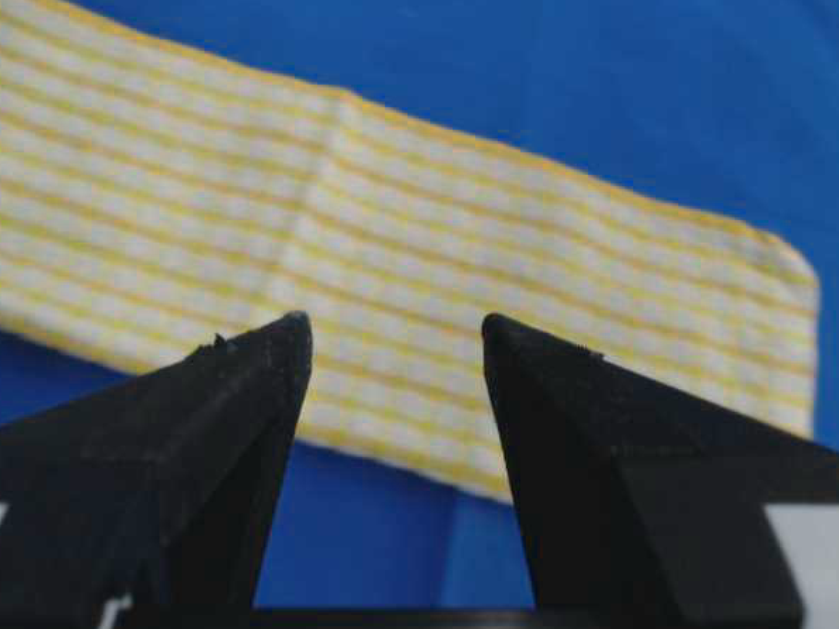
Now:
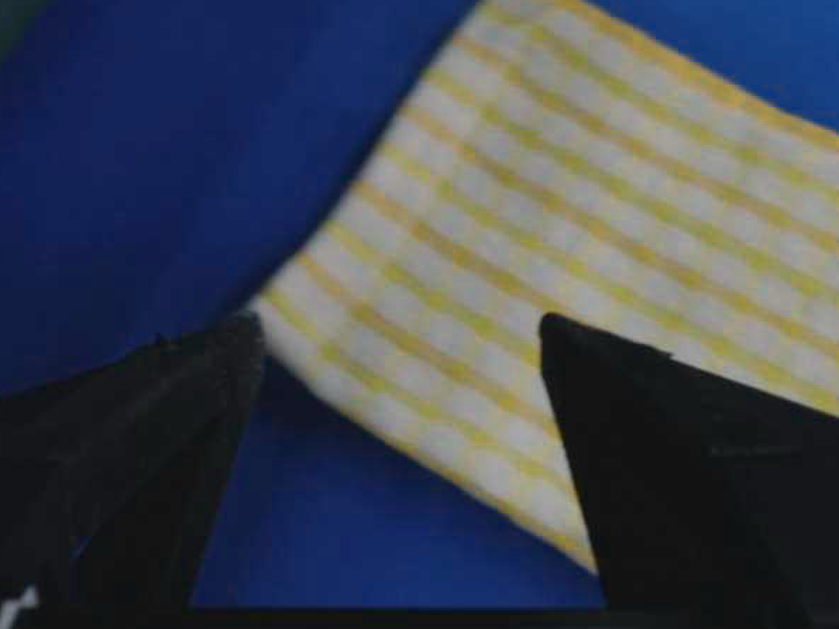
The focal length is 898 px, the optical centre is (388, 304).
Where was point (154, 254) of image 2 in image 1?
out of view
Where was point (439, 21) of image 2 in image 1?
out of view
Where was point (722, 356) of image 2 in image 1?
[112, 190]
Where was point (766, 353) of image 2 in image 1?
[143, 185]
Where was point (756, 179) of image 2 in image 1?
[135, 79]
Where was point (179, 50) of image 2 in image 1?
out of view
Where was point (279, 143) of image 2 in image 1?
out of view
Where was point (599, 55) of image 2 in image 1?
[19, 9]
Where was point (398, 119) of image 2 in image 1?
out of view
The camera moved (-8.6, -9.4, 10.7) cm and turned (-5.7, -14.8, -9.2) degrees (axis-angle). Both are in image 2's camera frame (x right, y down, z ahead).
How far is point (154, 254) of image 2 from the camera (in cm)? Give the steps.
In image 1: out of view, so can't triangulate
Estimated depth: about 23.4 cm
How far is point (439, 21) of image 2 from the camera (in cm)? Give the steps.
In image 1: out of view, so can't triangulate
Estimated depth: about 25.4 cm
